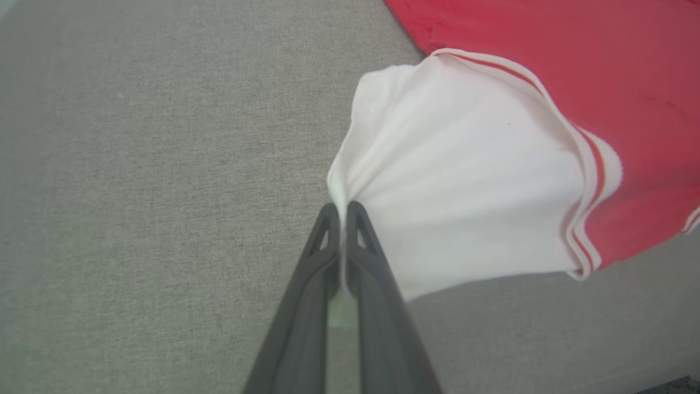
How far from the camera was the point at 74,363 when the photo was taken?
6.23 inches

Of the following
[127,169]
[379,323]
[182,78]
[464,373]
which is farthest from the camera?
[182,78]

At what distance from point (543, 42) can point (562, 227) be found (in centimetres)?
16.4

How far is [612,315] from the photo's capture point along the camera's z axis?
6.79 inches

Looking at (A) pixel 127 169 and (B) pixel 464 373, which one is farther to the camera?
(A) pixel 127 169

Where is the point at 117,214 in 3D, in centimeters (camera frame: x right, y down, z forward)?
(-15.0, 1.2, 18.3)

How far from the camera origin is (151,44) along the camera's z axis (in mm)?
240

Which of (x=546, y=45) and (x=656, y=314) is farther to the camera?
(x=546, y=45)

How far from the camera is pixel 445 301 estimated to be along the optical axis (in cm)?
17.3

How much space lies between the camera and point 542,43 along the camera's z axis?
0.229m

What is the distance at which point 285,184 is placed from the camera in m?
0.189

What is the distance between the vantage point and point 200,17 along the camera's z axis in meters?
0.254

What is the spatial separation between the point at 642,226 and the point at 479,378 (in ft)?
0.501

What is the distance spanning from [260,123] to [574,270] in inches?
9.24

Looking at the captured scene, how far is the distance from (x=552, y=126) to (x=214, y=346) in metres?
0.253

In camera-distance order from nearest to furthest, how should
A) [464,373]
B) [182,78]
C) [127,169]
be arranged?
1. [464,373]
2. [127,169]
3. [182,78]

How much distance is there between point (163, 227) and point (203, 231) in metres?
0.026

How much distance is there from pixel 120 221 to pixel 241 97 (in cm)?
11.7

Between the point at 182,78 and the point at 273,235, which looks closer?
the point at 273,235

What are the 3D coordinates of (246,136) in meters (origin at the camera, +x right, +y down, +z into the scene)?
(-0.073, -0.043, 0.202)

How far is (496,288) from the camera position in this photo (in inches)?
6.96

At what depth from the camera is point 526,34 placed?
23.7 cm

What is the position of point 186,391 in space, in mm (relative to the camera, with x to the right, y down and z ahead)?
(-91, 108, 157)
